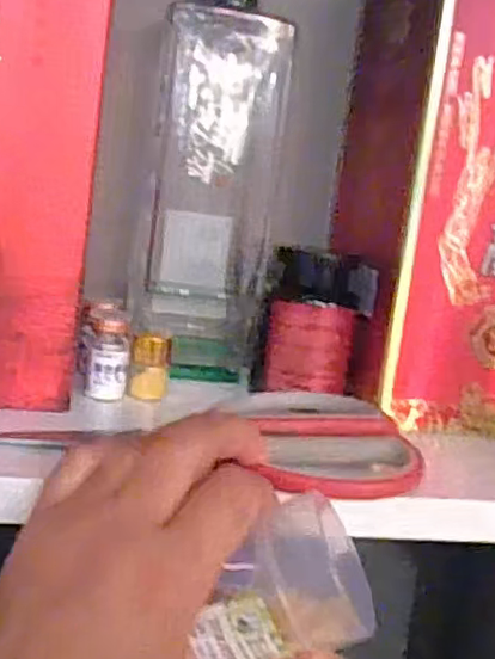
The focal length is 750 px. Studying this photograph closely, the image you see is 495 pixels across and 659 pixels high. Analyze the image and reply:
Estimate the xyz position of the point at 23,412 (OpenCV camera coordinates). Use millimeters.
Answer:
(-104, 38, 343)

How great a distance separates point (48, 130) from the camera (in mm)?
322

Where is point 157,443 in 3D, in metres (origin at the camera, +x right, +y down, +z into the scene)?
(-0.033, 0.041, 0.272)

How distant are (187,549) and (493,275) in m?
0.229

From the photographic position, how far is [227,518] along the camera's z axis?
0.254 m

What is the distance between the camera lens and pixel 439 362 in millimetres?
394

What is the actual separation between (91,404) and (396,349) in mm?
158

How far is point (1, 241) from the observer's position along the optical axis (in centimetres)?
32.8

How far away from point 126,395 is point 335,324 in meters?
0.120

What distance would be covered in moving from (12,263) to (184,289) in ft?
0.467

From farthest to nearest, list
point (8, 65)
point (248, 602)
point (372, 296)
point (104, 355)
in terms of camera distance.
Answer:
point (372, 296), point (104, 355), point (8, 65), point (248, 602)

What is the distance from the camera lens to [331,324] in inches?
16.17

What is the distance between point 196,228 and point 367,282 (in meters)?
0.109

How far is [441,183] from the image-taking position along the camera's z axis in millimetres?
375

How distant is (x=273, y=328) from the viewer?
1.346ft

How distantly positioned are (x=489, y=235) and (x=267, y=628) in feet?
0.764

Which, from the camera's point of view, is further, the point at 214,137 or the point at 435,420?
the point at 214,137

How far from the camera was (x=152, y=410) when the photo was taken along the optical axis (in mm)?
391

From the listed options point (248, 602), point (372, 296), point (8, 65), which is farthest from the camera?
point (372, 296)

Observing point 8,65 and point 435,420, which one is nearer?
point 8,65

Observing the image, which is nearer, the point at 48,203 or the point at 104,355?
the point at 48,203

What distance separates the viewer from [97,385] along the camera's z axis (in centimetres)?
38.1

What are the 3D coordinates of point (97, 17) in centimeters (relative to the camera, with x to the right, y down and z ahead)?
(-6.6, -13.7, 31.9)
